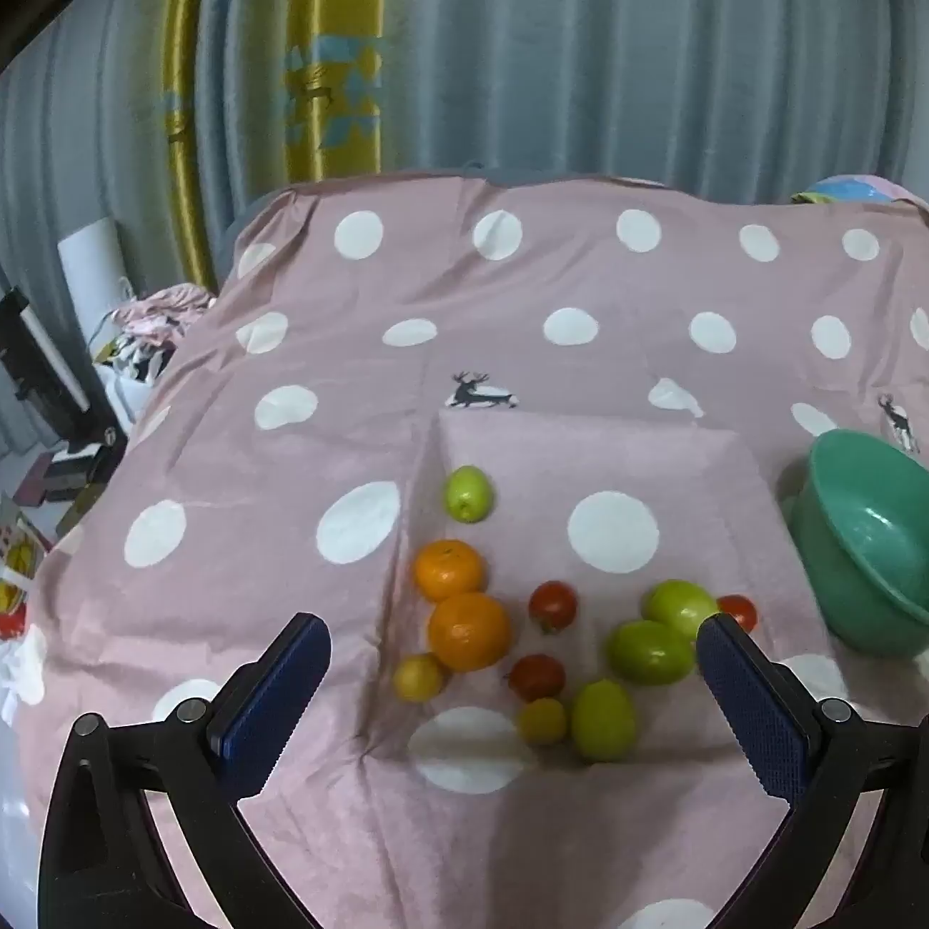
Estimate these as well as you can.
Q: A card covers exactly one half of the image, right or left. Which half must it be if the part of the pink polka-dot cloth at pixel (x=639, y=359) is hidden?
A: right
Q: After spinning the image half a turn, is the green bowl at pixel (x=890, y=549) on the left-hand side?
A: yes
